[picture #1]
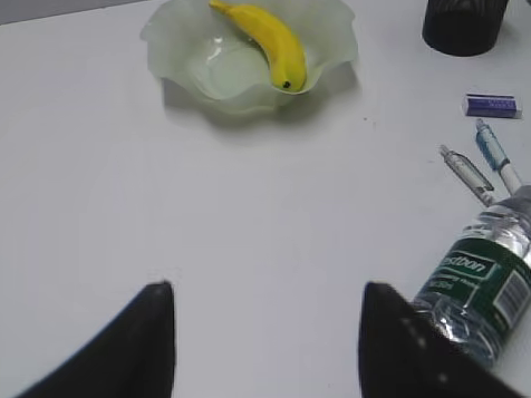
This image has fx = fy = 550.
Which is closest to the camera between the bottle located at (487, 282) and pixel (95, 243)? The bottle located at (487, 282)
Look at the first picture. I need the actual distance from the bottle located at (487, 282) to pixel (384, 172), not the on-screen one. Around 0.160 m
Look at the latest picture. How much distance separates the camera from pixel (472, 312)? Around 0.325 m
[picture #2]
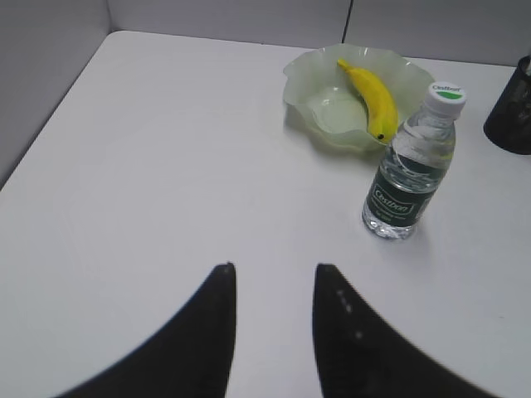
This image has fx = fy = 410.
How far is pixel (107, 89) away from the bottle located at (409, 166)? Around 0.431 m
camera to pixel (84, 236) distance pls Around 0.414 m
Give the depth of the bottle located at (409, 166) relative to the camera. Around 0.364 m
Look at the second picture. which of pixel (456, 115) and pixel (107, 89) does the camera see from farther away Pixel (107, 89)
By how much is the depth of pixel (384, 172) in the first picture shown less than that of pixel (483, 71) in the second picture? 0.209 m
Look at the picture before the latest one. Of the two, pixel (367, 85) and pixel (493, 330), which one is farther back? Pixel (367, 85)
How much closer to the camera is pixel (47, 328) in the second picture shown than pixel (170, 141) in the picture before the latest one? 0.159 m
